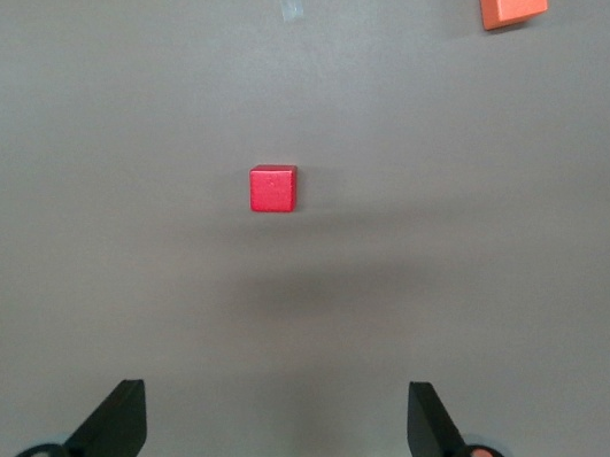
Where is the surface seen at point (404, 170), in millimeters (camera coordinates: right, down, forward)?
(122, -71, 542)

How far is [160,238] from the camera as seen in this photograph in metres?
0.58

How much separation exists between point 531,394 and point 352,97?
46.7cm

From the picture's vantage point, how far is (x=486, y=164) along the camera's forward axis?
1.754 ft

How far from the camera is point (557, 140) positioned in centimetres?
52.3

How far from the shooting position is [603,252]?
552mm

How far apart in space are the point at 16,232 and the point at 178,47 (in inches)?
12.91

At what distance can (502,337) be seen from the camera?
0.59 meters

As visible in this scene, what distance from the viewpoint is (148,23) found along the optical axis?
20.31 inches

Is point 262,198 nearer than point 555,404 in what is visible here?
Yes

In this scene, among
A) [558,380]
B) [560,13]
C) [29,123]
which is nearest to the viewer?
[560,13]

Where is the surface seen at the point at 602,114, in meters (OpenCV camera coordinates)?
(0.347, -0.134, 0.512)

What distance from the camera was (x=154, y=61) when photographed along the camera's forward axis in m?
0.53

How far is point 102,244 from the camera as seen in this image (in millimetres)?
586

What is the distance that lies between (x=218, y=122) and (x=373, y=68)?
19.5 centimetres

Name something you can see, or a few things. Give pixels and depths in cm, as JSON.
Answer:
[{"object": "red block", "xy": [273, 188], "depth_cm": 50.6}]

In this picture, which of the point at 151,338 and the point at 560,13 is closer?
the point at 560,13

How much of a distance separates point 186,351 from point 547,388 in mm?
497
